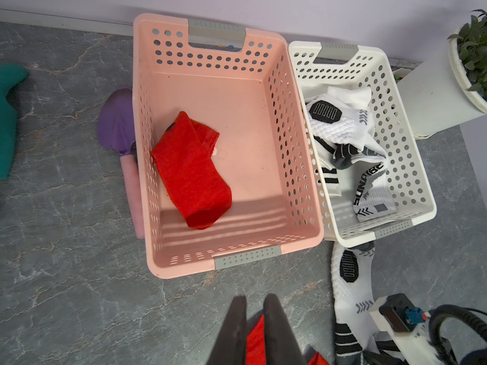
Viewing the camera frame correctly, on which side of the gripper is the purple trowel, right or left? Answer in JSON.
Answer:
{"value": "left"}
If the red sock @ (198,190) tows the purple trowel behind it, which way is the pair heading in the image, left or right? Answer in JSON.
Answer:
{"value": "right"}
